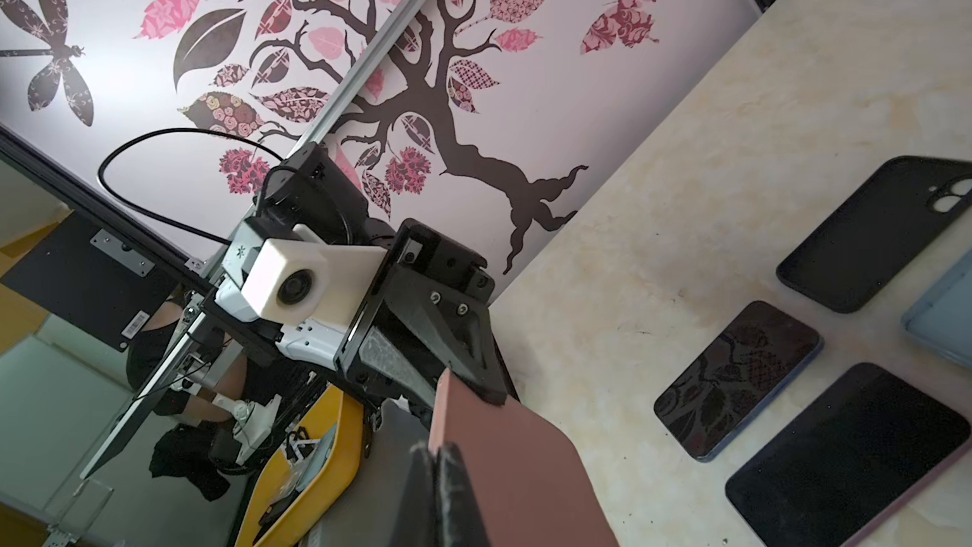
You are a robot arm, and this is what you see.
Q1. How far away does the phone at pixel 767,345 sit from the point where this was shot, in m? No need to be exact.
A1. About 0.38m from the camera.

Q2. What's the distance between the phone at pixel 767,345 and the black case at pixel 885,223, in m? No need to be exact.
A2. About 0.14m, straight-line.

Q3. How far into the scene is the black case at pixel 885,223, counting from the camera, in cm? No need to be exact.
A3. Around 37cm.

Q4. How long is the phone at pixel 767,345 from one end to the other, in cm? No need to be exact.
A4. It's about 15cm long.

